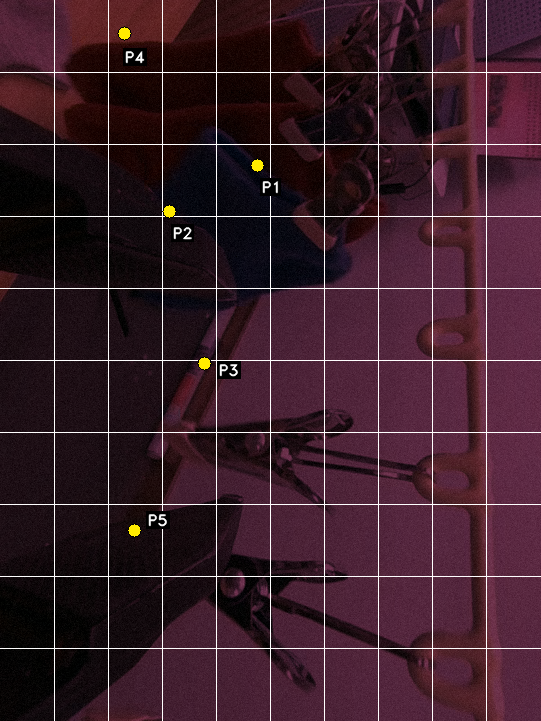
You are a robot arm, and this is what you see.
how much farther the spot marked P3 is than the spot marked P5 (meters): 1.393
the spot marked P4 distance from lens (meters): 0.355
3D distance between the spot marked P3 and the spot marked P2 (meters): 1.421
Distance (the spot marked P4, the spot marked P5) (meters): 0.413
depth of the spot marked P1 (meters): 0.197
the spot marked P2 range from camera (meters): 0.075
